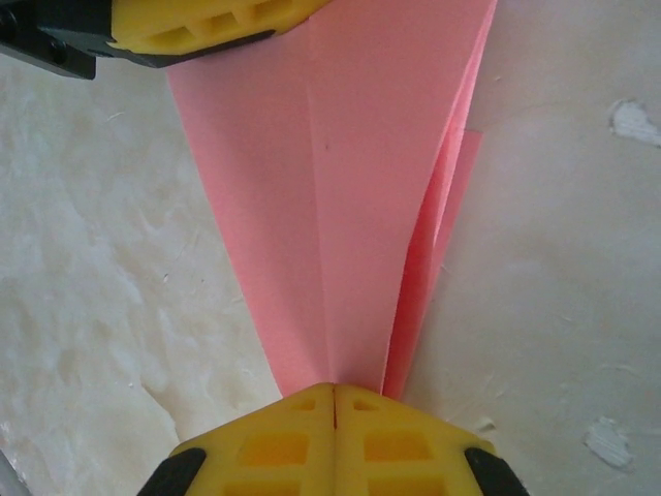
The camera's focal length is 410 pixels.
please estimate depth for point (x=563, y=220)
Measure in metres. 0.074 m.
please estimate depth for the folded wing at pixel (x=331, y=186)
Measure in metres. 0.097 m.
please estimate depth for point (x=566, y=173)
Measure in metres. 0.073 m.
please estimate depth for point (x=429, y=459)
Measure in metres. 0.062 m.
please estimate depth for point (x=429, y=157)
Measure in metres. 0.084 m.
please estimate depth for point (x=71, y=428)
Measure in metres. 0.158 m.
